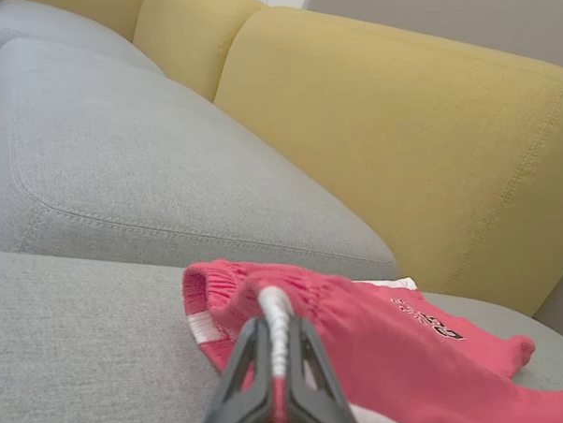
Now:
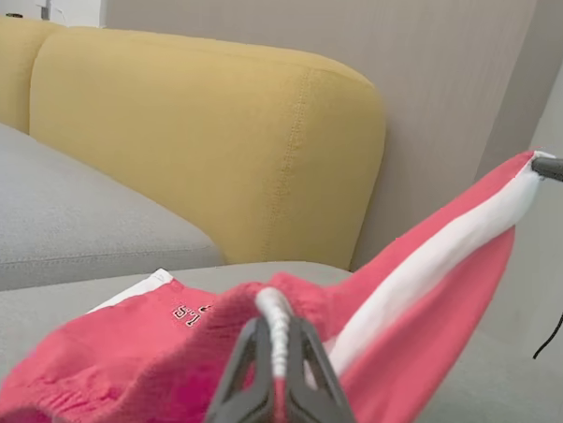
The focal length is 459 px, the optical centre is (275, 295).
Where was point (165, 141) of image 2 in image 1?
[361, 137]
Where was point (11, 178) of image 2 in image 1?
[210, 145]
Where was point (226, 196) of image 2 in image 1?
[421, 210]
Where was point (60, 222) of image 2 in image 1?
[255, 202]
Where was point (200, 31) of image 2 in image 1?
[412, 28]
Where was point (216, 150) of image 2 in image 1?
[422, 157]
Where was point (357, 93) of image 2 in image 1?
out of view
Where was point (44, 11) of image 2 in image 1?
out of view
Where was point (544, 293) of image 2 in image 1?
out of view
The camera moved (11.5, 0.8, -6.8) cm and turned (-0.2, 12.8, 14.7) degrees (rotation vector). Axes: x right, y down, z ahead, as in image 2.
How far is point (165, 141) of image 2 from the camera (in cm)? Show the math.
Match in image 1: (361, 137)
Lens distortion: small
Corrected for the turn = (361, 137) rotated by (0.2, -12.8, -14.7) degrees = (216, 133)
Disparity in x = 216 − 165 = 51 px
Pixels from centre = 216 − 275 = -59 px
Depth = (focal length × move right − pixels from centre × move ahead) / disparity = (459 × 11.5 − (-59) × (-6.8)) / 51 = (5278.5 − 401.2) / 51 = 4877.3 / 51 = 95.6 cm
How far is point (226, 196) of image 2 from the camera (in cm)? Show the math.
Match in image 1: (421, 210)
Lens distortion: small
Corrected for the turn = (421, 210) rotated by (0.2, -12.8, -14.7) degrees = (290, 191)
Disparity in x = 290 − 226 = 64 px
Pixels from centre = 290 − 275 = 15 px
Depth = (focal length × move right − pixels from centre × move ahead) / disparity = (459 × 11.5 − 15 × (-6.8)) / 64 = (5278.5 − (-102)) / 64 = 5380.5 / 64 = 84.1 cm
